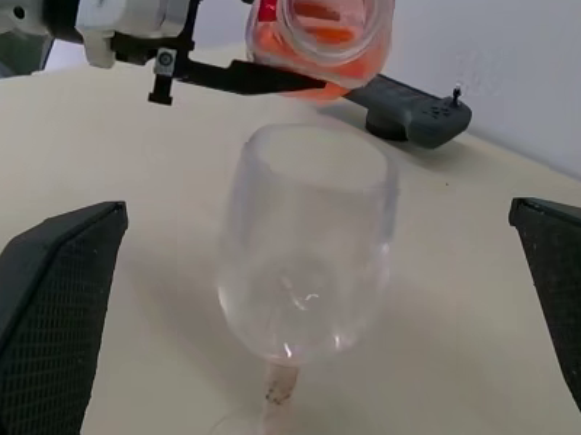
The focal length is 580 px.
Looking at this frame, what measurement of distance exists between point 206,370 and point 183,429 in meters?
0.041

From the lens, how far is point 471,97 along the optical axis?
2.272 ft

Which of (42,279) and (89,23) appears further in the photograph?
(89,23)

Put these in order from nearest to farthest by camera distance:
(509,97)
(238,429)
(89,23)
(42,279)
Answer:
(42,279)
(89,23)
(238,429)
(509,97)

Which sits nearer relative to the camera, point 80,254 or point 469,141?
point 80,254

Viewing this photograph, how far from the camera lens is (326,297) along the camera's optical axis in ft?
0.691

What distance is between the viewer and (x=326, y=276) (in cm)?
20.7

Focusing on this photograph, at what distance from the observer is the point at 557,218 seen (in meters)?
0.092

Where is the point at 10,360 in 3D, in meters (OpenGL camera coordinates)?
(-0.030, -0.015, -0.061)

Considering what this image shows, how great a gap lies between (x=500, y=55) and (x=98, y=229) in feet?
2.145

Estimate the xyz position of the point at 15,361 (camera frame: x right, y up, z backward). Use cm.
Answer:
(-3.0, -1.6, -6.2)

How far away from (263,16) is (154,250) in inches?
9.09

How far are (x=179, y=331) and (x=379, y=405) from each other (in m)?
0.124

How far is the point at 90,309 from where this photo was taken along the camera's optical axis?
84 mm

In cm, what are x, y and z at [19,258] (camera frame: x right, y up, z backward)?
(-3.5, -0.5, -7.3)

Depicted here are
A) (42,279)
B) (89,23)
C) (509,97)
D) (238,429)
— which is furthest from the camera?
(509,97)

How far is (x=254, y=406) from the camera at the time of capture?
0.314m

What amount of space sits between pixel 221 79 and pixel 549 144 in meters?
0.508

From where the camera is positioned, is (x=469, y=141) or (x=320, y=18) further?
(x=469, y=141)

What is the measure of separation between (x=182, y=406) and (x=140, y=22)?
0.202 meters

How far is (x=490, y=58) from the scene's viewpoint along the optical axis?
2.170 ft

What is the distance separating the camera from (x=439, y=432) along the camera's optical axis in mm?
317

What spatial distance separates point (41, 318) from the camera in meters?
0.068
